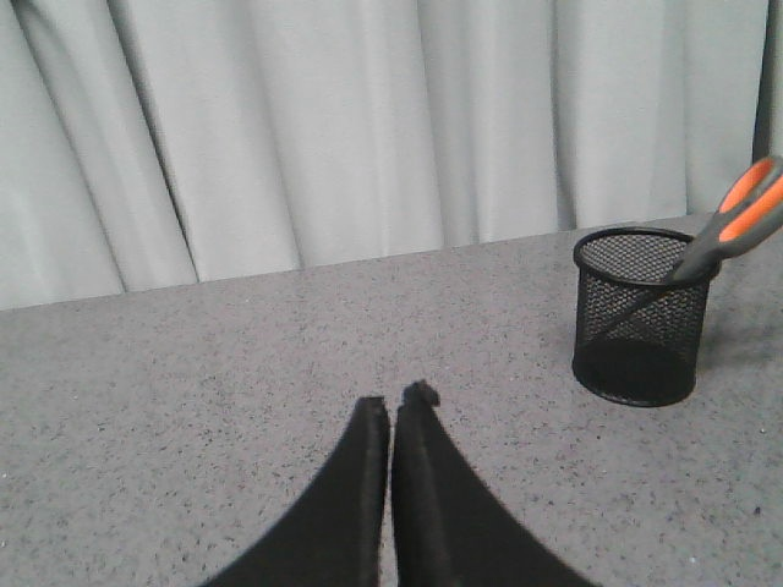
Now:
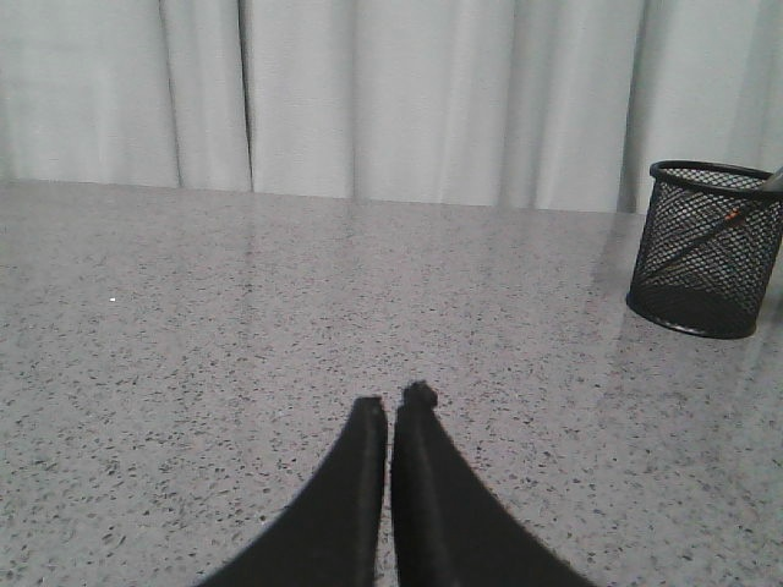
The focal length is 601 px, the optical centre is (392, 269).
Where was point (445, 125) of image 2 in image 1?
[378, 183]
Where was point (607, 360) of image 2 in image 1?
[558, 462]
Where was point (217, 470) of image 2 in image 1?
out of view
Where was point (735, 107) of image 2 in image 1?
[657, 116]
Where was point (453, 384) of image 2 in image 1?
hidden
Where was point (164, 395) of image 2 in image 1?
out of view
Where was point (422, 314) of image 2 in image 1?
hidden
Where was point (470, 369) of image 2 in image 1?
hidden
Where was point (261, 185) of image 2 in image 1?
[206, 272]
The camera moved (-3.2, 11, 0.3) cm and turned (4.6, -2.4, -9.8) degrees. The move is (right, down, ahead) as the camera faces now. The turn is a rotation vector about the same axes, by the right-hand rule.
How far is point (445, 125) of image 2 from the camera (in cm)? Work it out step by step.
Match in image 1: (378, 183)
Lens distortion: small
Corrected for the turn = (378, 183) rotated by (-4.6, 2.4, 9.8) degrees = (414, 233)
Parallax in y = 233 − 125 = 108 px
Pixels from centre = 233 − 269 = -36 px
Depth = (focal length × move down − pixels from centre × move ahead) / parallax = (601 × 11 − (-36) × 0.3) / 108 = (6611 − (-10.8)) / 108 = 6621.8 / 108 = 61.3 cm
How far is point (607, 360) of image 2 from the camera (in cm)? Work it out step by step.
Match in image 1: (558, 462)
Lens distortion: small
Corrected for the turn = (558, 462) rotated by (-4.6, 2.4, 9.8) degrees = (550, 548)
Parallax in y = 548 − 360 = 188 px
Pixels from centre = 548 − 269 = 279 px
Depth = (focal length × move down − pixels from centre × move ahead) / parallax = (601 × 11 − 279 × 0.3) / 188 = (6611 − 83.7) / 188 = 6527.3 / 188 = 34.7 cm
